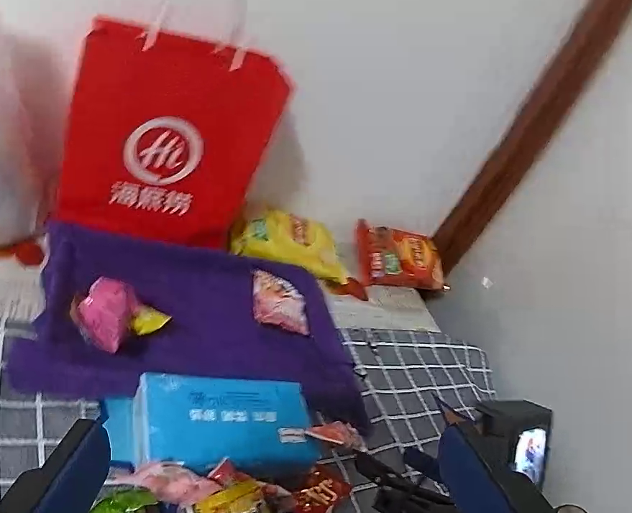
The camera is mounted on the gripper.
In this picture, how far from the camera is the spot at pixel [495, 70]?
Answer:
64.3 centimetres
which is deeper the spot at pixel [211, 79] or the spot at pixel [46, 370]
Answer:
the spot at pixel [211, 79]
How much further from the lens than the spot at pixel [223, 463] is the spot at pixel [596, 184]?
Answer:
30.0 centimetres
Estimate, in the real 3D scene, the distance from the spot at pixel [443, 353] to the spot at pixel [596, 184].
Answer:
38.4 centimetres
